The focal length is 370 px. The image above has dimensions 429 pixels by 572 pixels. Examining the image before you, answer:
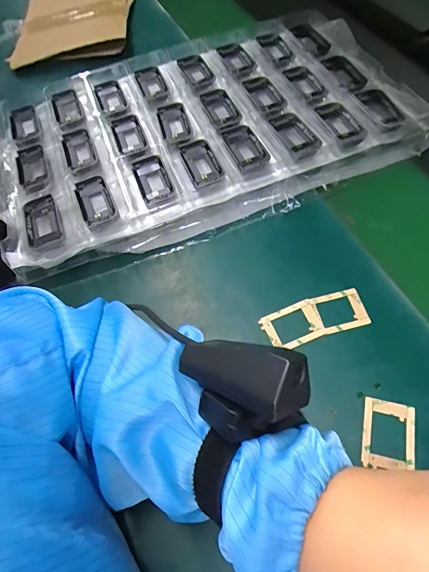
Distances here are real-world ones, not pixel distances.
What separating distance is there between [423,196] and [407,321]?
202 millimetres

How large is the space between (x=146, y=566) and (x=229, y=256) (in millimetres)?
287

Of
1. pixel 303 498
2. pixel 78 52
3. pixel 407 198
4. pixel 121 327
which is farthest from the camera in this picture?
pixel 78 52

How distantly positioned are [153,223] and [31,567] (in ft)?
0.995

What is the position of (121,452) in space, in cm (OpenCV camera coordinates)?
(-5.2, 9.3, 21.1)

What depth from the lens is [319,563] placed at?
15.2 cm

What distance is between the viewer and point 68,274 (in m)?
0.410

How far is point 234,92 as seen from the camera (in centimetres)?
48.1

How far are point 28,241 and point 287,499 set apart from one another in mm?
362

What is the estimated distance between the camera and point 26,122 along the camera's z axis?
0.485 m

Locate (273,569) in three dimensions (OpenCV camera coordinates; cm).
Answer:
(2.4, 11.7, 15.5)

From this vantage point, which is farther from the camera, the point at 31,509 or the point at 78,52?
the point at 78,52

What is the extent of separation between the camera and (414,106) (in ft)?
1.466

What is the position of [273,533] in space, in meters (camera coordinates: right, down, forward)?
(0.024, 0.101, 0.154)

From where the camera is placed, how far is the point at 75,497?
0.221 metres

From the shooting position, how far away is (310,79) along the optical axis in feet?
1.588

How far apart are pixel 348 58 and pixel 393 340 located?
401mm

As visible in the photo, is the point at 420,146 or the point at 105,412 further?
the point at 420,146

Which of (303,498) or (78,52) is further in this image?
(78,52)

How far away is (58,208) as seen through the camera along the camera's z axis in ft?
1.385

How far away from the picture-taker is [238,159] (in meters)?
0.419

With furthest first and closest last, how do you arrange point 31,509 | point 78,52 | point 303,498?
point 78,52
point 31,509
point 303,498

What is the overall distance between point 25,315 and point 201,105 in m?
0.357
